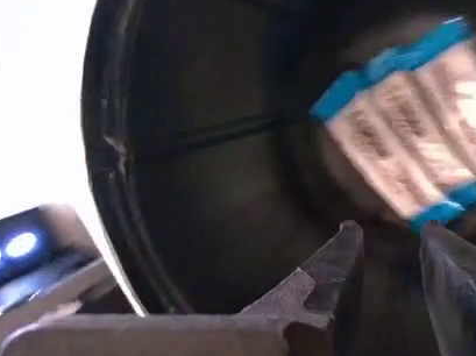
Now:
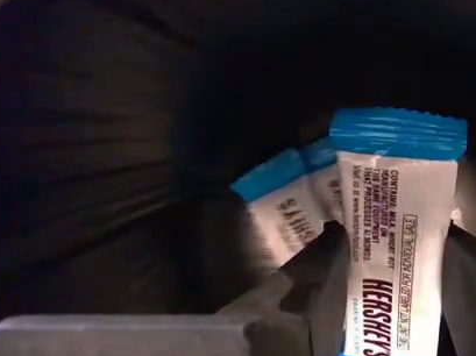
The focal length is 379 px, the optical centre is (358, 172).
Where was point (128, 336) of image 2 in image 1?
on the gripper
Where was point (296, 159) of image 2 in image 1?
[356, 79]
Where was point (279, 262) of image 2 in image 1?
[360, 162]
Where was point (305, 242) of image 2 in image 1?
[376, 142]
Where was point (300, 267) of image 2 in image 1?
on the gripper
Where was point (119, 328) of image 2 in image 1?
on the gripper
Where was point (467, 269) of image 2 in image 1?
on the gripper
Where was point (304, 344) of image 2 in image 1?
on the gripper
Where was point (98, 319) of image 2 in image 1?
on the gripper
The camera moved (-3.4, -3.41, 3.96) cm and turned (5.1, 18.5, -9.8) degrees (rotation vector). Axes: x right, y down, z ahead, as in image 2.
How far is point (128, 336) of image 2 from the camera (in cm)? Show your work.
Match in image 1: it moves with the camera, so can't triangulate
Depth ≈ 3.6 cm
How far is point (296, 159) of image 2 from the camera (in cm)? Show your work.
Match in image 1: (356, 79)
Lens distortion: small
Corrected for the turn = (356, 79) rotated by (-5.1, -18.5, 9.8) degrees = (245, 101)
Shift in y = 101 - 159 = -58 px
Pixels from centre = 101 - 172 = -71 px
Depth = (focal length × move down - pixels from centre × move ahead) / shift = (379 × (-3.41) - (-71) × 3.96) / (-58) = (-1292.39 - (-281.16)) / (-58) = -1011.23 / (-58) = 17.4 cm
